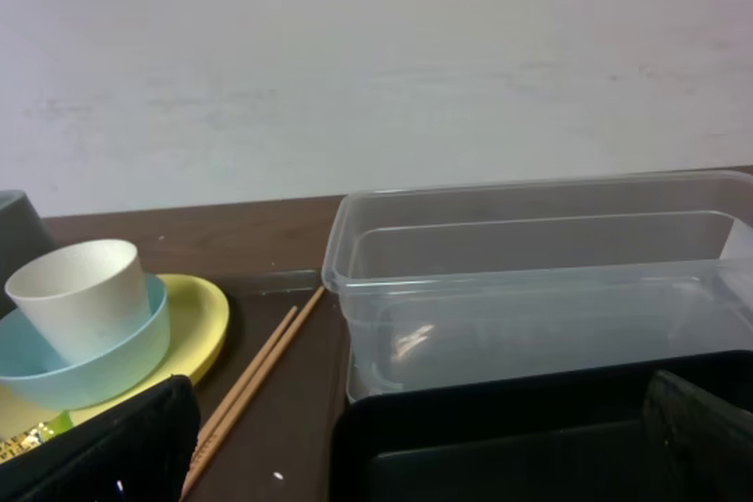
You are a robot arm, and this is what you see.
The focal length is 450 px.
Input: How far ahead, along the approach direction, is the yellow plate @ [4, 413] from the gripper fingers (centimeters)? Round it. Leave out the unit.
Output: 16
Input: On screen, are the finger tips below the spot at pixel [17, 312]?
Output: Yes.
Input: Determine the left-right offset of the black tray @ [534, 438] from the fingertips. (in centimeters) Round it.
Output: 7 right
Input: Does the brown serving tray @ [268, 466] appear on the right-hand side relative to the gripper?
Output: No.
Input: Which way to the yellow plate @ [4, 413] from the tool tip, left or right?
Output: left
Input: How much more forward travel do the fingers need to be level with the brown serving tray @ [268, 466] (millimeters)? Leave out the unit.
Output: 117
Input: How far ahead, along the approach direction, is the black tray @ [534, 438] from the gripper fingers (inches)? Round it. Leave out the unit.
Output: 5
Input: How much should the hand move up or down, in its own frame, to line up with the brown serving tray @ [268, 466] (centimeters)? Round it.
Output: 16 down
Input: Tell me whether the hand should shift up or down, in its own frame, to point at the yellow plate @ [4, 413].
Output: down
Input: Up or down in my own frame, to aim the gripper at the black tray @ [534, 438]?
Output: down
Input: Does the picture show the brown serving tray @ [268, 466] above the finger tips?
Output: No.
